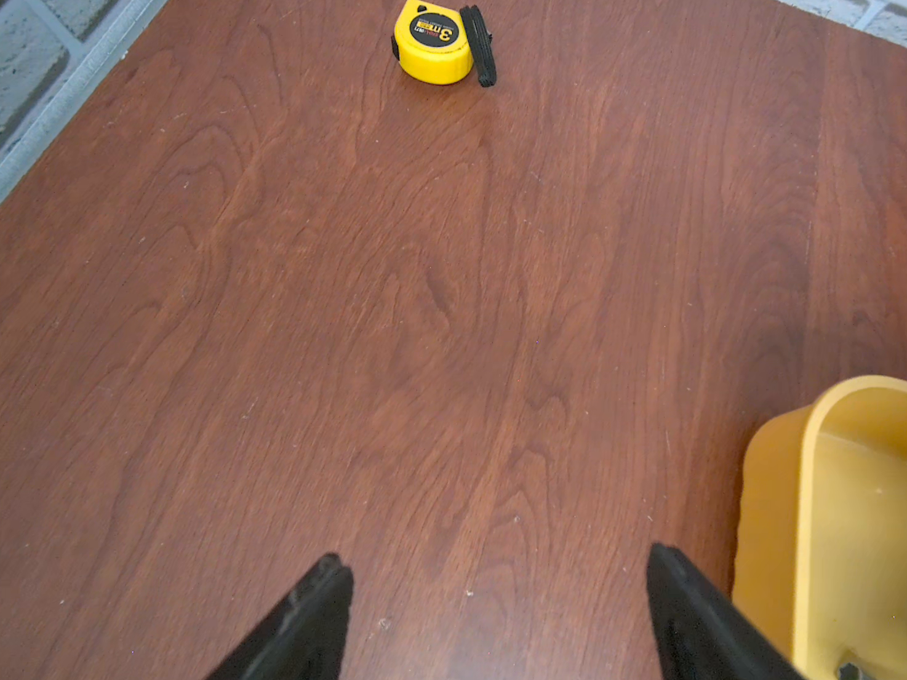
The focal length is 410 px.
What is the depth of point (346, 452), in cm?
23.5
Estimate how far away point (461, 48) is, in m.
0.300
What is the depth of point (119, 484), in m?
0.220
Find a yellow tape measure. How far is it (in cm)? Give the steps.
Pixel: (440, 39)
Edges: (391, 36), (491, 50)
Apparent span = sqrt((491 - 391)^2 + (50 - 36)^2) = 101 px
Physical span: about 7.2 cm
Distance = focal length * physical span / apparent span = 410 * 7.2 / 101 = 29.2 cm
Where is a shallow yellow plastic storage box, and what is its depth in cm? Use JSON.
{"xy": [891, 477], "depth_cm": 25.9}
